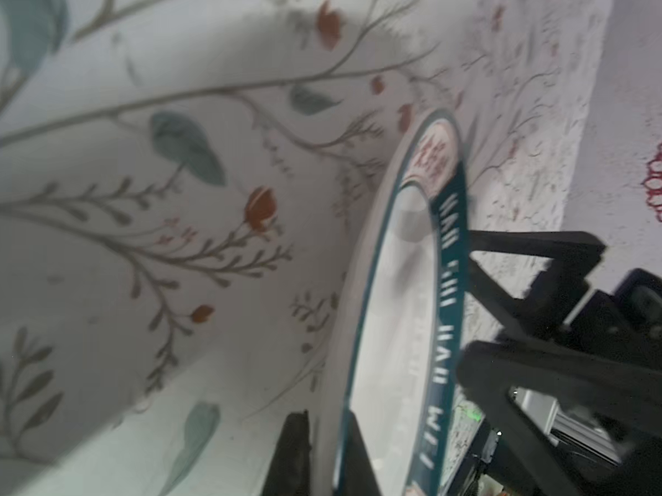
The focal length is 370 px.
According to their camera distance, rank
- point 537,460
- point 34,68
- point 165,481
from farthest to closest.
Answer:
1. point 537,460
2. point 165,481
3. point 34,68

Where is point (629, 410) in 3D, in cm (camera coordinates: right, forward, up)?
(8.3, 11.0, -4.2)

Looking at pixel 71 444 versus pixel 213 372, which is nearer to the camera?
pixel 71 444

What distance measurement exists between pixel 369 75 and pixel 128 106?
8.0 cm

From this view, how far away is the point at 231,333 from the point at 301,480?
0.161 ft

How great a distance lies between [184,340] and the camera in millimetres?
97

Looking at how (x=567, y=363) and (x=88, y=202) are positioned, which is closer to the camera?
(x=88, y=202)

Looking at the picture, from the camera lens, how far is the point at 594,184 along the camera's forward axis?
57.5 cm

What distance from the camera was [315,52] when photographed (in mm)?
102

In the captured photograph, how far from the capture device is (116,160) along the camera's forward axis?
71 millimetres

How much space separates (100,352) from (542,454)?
13.2cm

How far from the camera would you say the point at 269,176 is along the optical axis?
0.335 ft

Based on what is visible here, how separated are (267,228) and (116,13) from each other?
0.195 ft

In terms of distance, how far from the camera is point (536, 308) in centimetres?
21.9

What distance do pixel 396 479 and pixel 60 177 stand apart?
0.188 meters

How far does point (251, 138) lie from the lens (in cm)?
9.4

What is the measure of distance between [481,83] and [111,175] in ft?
0.611

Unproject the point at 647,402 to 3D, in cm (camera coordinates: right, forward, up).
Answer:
(8.6, 10.8, -3.9)

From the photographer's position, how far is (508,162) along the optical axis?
265 mm

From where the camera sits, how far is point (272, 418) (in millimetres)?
135

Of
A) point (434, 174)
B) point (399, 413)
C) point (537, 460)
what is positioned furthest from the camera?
point (399, 413)

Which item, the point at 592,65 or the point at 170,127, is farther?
the point at 592,65

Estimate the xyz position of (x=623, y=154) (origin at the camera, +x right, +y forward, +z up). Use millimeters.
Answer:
(417, 538, 127)
